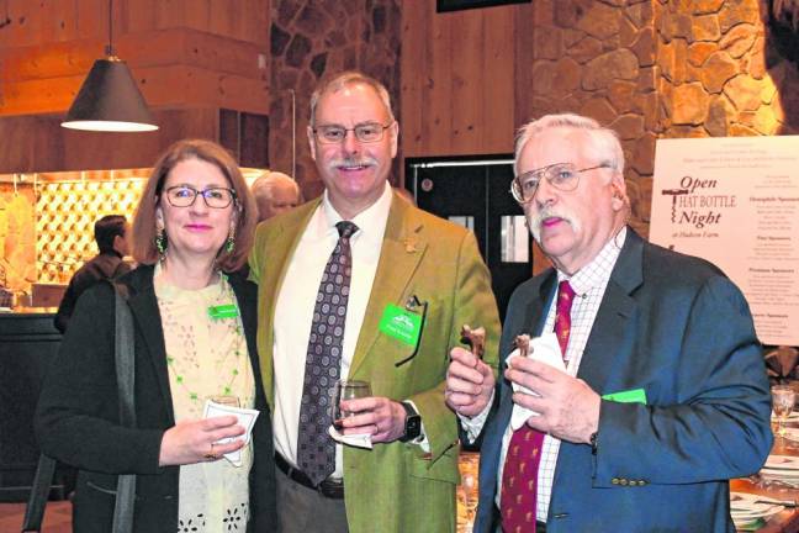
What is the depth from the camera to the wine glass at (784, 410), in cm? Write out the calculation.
Edge pixels: (779, 384), (782, 436)
Physical span parallel to the image plane ≈ 22.0 cm
Span in pixels = sqrt((782 - 779)^2 + (436 - 384)^2) = 52 px
Focal length ≈ 980 px
Distance from the camera = focal length * physical span / span in pixels = 980 * 22.0 / 52 = 414.6 cm
